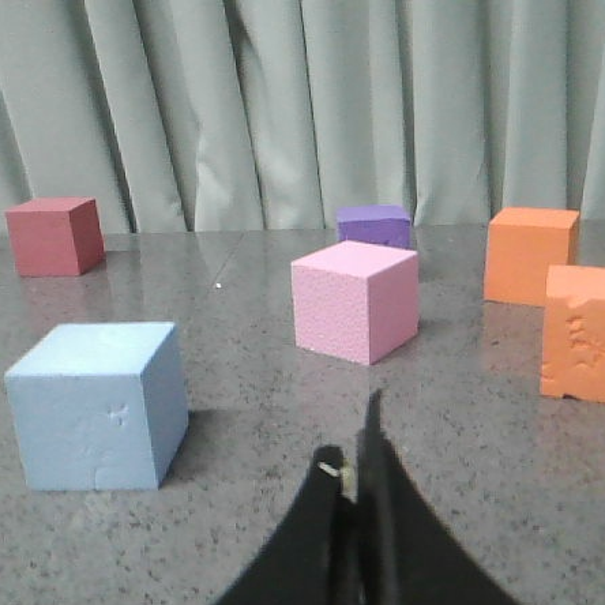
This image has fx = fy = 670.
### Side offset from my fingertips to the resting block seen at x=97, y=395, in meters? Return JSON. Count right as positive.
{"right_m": -0.112}

